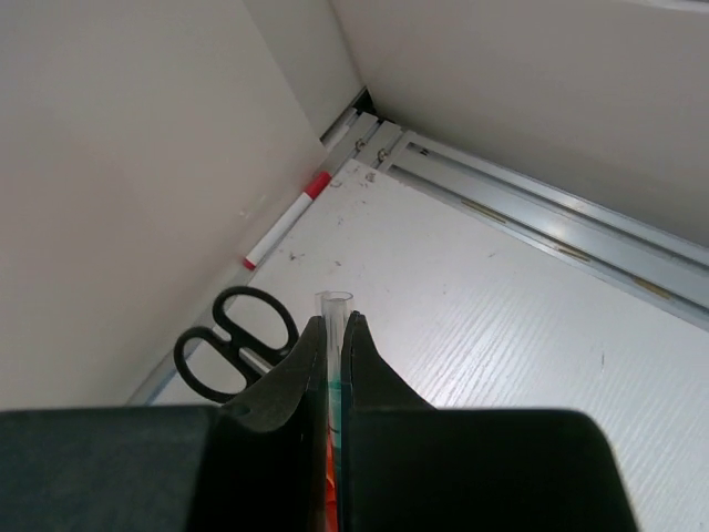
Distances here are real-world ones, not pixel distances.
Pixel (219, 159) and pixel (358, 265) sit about 0.141 meters from each other.
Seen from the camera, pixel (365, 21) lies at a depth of 0.366 meters.
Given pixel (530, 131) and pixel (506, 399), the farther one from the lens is pixel (530, 131).
